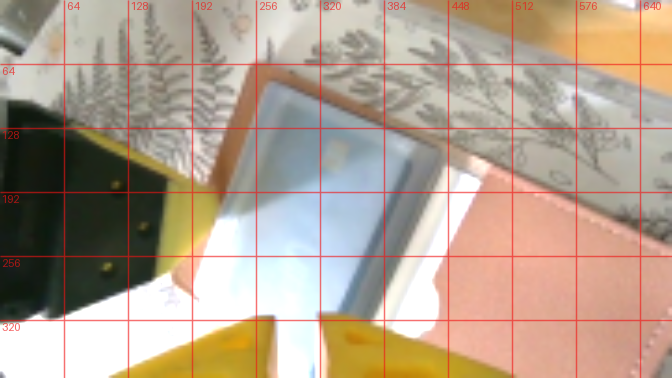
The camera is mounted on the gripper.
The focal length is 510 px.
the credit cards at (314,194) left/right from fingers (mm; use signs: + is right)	8
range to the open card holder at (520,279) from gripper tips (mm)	84
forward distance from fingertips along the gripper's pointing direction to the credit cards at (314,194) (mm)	86
